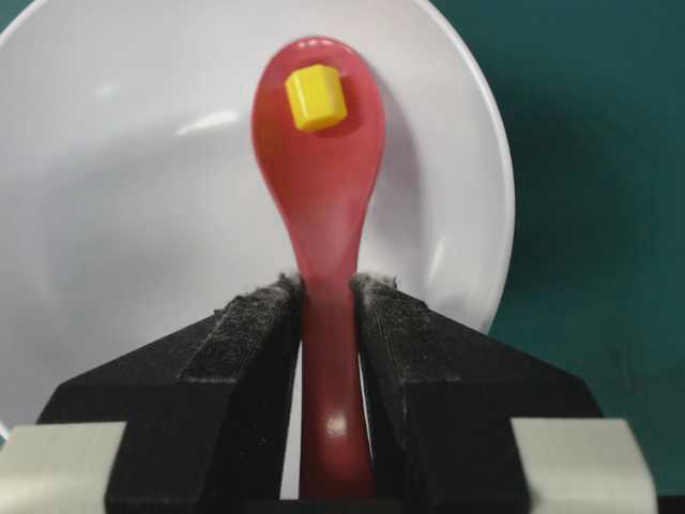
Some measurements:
Camera-to-spoon at pixel (322, 172) range? Tell me briefly.
17.2 cm or so.

From the camera, how far is the bowl at pixel (130, 214)? Tell me briefly.
The depth is 22.5 cm.

Of the two, the block at pixel (316, 96) and the surface at (54, 451), which one is farther back? Tell me briefly.
The block at pixel (316, 96).

How far into the scene is the surface at (325, 170), counting from the camera? Tell me briefly.
Close to 17.3 cm.

What's the 3D distance the spoon at pixel (322, 172) to the block at pixel (316, 96)? Tell me briefly.
Somewhere around 2.1 cm.

The surface at (280, 395) further away than the surface at (649, 27)?
No.

Say the depth of the surface at (151, 441). Tell me briefly.
About 7.7 cm from the camera.

